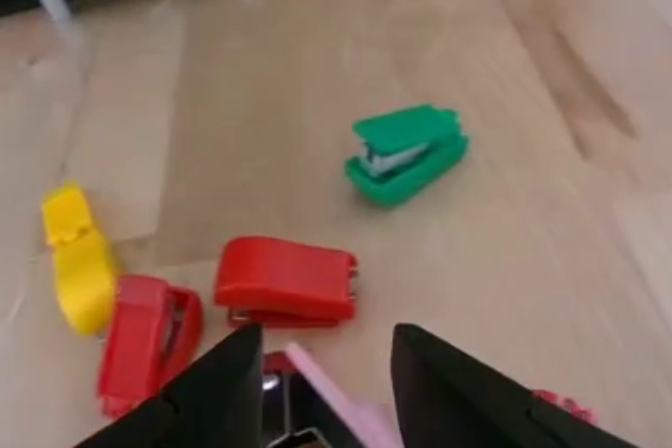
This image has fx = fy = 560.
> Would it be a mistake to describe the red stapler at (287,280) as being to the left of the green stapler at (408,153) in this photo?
no
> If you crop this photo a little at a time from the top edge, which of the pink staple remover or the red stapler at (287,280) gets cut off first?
the red stapler
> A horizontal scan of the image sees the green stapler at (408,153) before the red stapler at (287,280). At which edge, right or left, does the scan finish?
left
